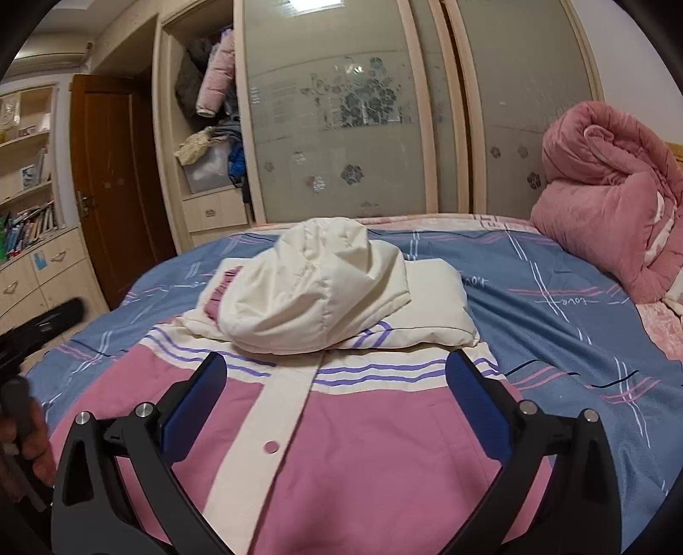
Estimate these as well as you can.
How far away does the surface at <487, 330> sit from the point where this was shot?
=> The camera is 13.1 in from the surface at <487, 330>.
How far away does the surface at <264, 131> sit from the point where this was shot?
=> The camera is 38.9 in from the surface at <264, 131>.
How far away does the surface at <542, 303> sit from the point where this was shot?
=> The camera is 13.8 in from the surface at <542, 303>.
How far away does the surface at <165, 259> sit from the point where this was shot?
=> The camera is 78.7 in from the surface at <165, 259>.
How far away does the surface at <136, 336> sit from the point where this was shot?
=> The camera is 14.4 in from the surface at <136, 336>.
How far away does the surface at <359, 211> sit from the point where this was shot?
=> The camera is 42.9 in from the surface at <359, 211>.
